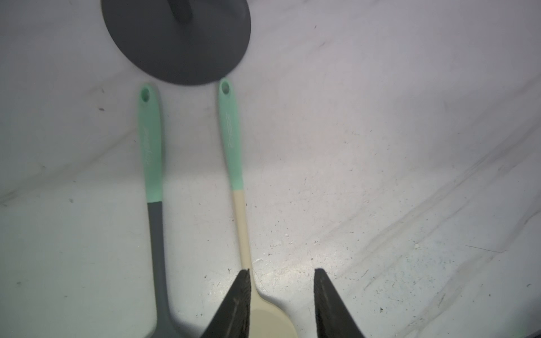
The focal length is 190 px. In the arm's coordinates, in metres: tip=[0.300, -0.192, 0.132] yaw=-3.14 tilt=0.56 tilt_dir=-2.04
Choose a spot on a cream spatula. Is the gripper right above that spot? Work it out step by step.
Cream spatula: pixel (239, 228)
Going straight down, the gripper lands at: (250, 221)
Error right in the image ≈ -0.011 m
Error up in the image ≈ -0.006 m
Image right, in the arm's axes = (cos(yaw), sin(yaw)) = (cos(-3.14), sin(-3.14)) = (-1.000, -0.002)
Image up, in the arm's axes = (-sin(yaw), cos(yaw)) = (0.002, -1.000)
Move = error right × image right + error up × image up = -0.011 × (-1.000, -0.002) + (-0.006) × (0.002, -1.000) = (0.011, 0.006) m
Goal = tip + move = (0.300, -0.192) + (0.011, 0.006) = (0.311, -0.186) m
Distance to move = √(0.011² + 0.006²) = 0.013 m
Lined up (within 0.02 m)? 0.013 < 0.02, so yes
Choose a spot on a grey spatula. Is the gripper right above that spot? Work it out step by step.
Grey spatula: pixel (155, 228)
Going straight down, the gripper lands at: (250, 221)
Error right in the image ≈ -0.091 m
Error up in the image ≈ 0.000 m
Image right, in the arm's axes = (cos(yaw), sin(yaw)) = (cos(-3.14), sin(-3.14)) = (-1.000, -0.002)
Image up, in the arm's axes = (-sin(yaw), cos(yaw)) = (0.002, -1.000)
Move = error right × image right + error up × image up = -0.091 × (-1.000, -0.002) + 0.000 × (0.002, -1.000) = (0.091, 0.000) m
Goal = tip + move = (0.300, -0.192) + (0.091, 0.000) = (0.391, -0.192) m
Distance to move = √(0.091² + 0.000²) = 0.091 m
Lined up (within 0.02 m)? 0.091 ≥ 0.02, so no
